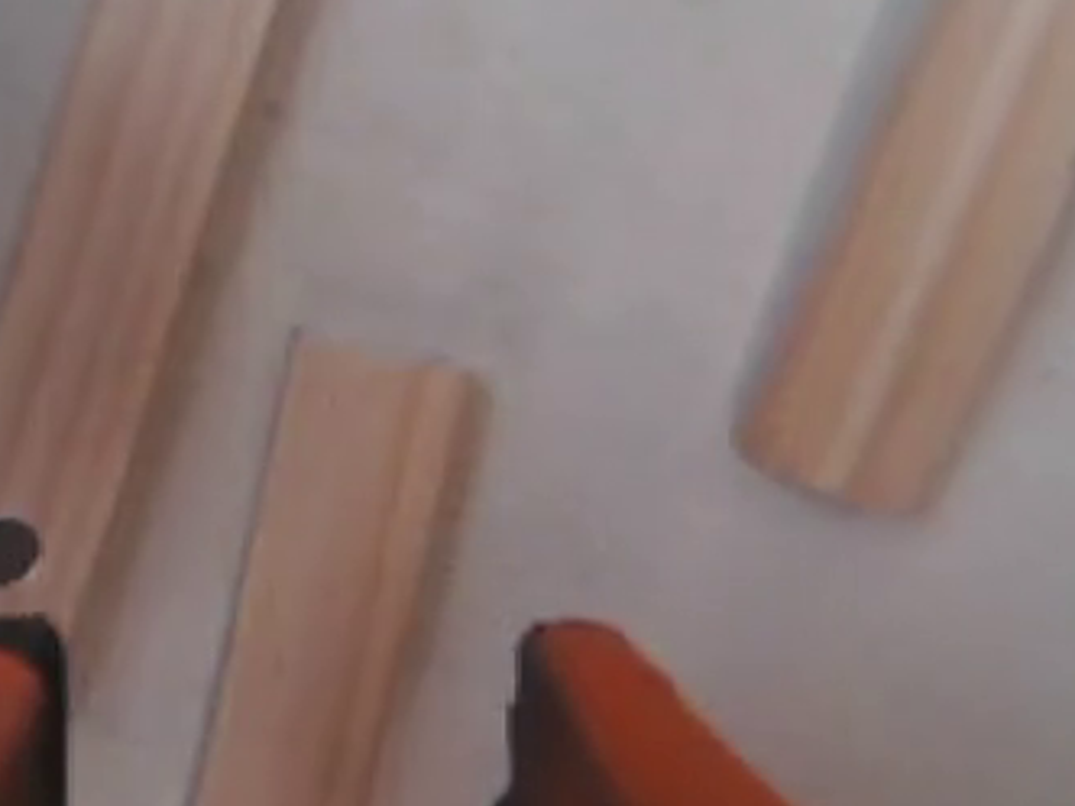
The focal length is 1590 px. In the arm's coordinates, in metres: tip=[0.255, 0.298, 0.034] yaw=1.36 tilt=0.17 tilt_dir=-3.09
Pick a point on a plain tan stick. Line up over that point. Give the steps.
Plain tan stick: pixel (322, 674)
Spot straight below the gripper: (317, 531)
Error right in the image ≈ 0.001 m
Error up in the image ≈ -0.015 m
Image right, in the arm's axes = (cos(yaw), sin(yaw)) = (cos(1.36), sin(1.36)) = (0.209, 0.978)
Image up, in the arm's axes = (-sin(yaw), cos(yaw)) = (-0.978, 0.209)
Move = error right × image right + error up × image up = 0.001 × (0.209, 0.978) + (-0.015) × (-0.978, 0.209) = (0.015, -0.002) m
Target = tip + move = (0.255, 0.298) + (0.015, -0.002) = (0.270, 0.296) m
Distance to move = √(0.015² + (-0.002)²) = 0.015 m
Lined up before the move (within 0.02 m)? 0.015 < 0.02, so yes
